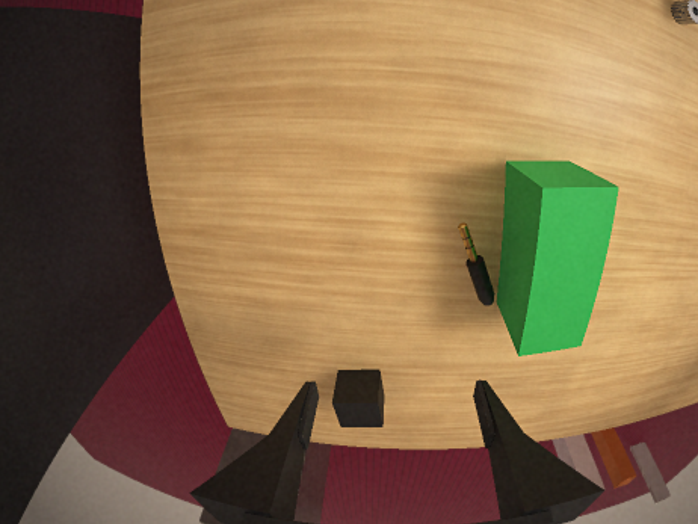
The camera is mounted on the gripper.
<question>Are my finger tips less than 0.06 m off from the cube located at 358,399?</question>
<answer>No.</answer>
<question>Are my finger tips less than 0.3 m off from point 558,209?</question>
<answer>Yes.</answer>
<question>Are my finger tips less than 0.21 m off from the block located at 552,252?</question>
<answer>Yes.</answer>
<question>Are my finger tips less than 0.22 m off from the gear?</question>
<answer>No.</answer>
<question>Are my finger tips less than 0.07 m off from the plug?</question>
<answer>No.</answer>
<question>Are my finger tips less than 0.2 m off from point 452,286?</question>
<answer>Yes.</answer>
